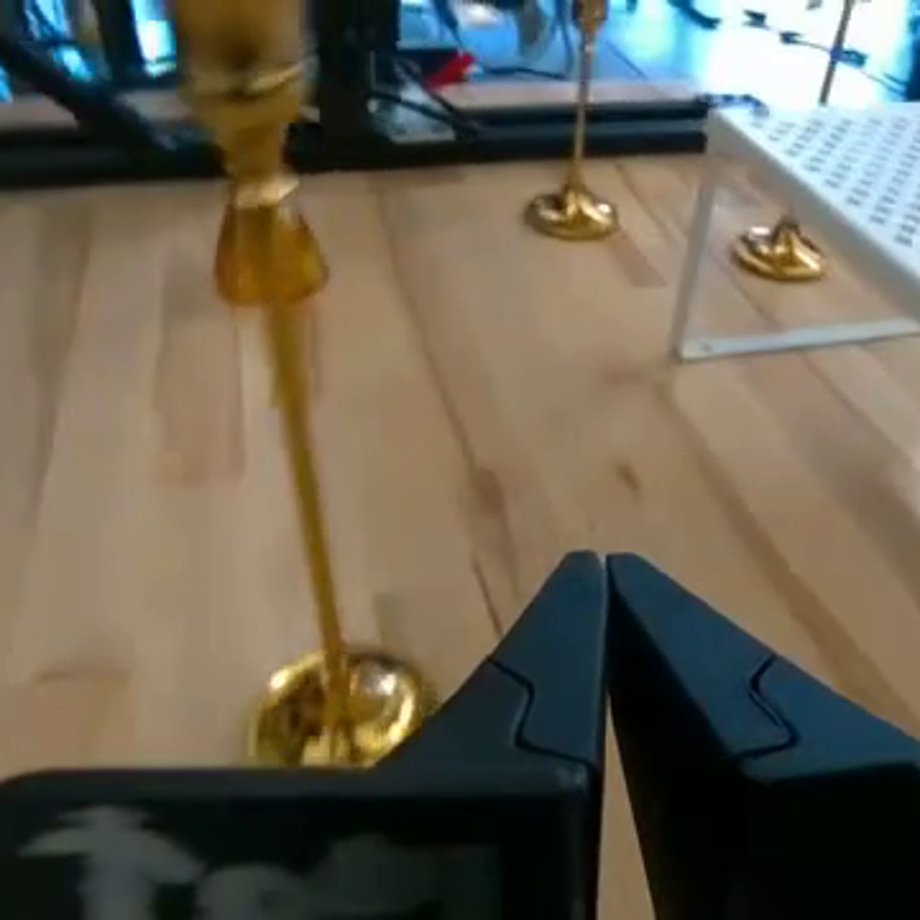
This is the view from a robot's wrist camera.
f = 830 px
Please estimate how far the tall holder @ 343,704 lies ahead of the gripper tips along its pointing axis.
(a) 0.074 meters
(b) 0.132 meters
(b) 0.132 meters

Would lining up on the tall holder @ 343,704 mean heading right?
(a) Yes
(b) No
(b) No

